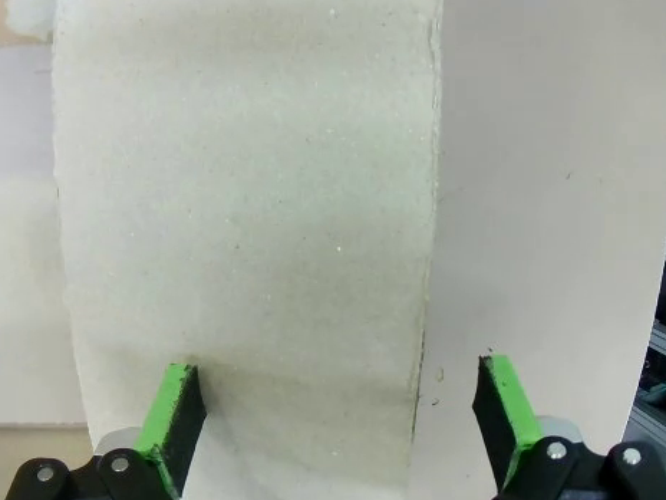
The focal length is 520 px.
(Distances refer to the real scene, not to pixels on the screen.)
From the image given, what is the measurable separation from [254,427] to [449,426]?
25.6cm

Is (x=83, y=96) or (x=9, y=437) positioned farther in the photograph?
(x=9, y=437)

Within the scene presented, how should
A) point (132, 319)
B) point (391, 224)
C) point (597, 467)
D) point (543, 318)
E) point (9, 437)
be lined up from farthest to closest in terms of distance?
point (543, 318) > point (9, 437) > point (132, 319) > point (391, 224) > point (597, 467)

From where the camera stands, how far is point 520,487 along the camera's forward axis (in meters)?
0.087

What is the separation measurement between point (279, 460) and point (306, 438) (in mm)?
12

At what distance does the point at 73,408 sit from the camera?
0.277m

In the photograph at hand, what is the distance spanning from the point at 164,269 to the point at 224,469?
0.065 m

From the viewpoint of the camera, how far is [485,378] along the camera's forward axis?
13.2cm

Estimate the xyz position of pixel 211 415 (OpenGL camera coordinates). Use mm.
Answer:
(-35, -49, -144)

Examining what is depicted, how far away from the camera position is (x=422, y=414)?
13.74 inches

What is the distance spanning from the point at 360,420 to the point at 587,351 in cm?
32.0

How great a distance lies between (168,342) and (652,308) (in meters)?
0.414

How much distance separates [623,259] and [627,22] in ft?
0.601

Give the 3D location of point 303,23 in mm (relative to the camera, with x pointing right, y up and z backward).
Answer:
(-7, 52, -111)

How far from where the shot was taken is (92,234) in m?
0.139

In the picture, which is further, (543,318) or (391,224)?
(543,318)

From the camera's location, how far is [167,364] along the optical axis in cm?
14.3

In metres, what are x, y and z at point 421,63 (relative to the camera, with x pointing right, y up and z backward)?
(0.020, 0.041, -0.108)

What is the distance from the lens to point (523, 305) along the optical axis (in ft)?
1.140

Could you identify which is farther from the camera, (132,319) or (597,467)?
(132,319)

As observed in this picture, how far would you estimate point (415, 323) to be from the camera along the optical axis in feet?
0.405

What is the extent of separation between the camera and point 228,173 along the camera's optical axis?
12.4 cm

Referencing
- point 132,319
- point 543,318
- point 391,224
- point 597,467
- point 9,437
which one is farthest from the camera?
point 543,318
